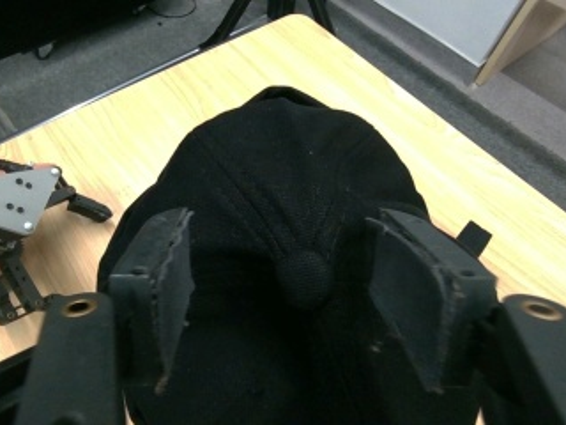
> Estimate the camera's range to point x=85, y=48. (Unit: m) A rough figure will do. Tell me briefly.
Point x=85, y=48 lies at roughly 1.43 meters from the camera.
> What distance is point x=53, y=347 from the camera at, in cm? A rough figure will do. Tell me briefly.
Looking through the camera, point x=53, y=347 is about 6 centimeters away.
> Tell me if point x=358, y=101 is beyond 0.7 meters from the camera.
No
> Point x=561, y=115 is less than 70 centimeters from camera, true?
No
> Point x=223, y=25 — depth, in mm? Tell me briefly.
Seen from the camera, point x=223, y=25 lies at a depth of 1438 millimeters.
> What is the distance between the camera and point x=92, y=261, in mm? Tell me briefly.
From the lens, point x=92, y=261 is about 366 millimeters away.
